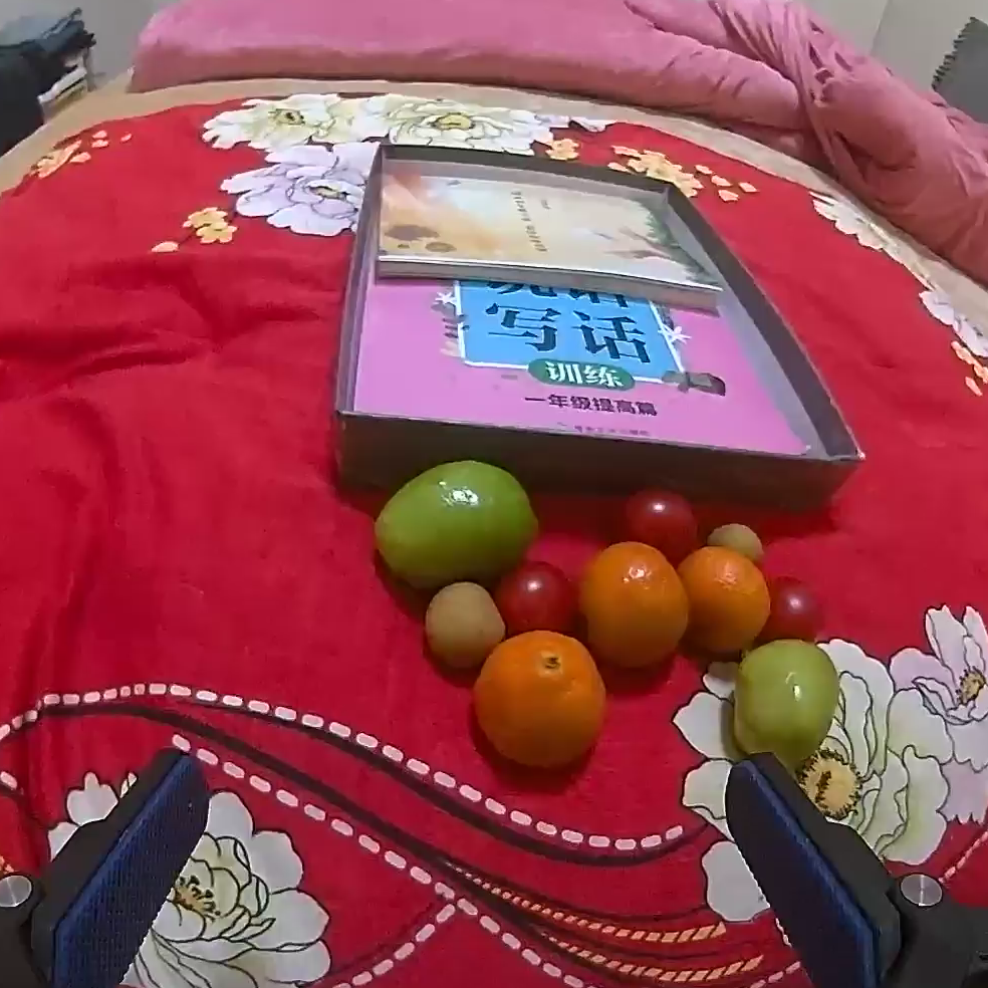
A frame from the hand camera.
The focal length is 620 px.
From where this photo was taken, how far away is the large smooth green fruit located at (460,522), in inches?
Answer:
Around 7.8 inches.
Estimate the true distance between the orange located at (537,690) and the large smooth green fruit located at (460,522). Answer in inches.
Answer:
The distance is about 2.4 inches.
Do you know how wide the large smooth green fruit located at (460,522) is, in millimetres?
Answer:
roughly 53 millimetres
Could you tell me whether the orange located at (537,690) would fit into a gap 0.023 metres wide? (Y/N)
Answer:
N
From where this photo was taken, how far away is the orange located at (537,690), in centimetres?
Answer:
17.3 centimetres from the camera.
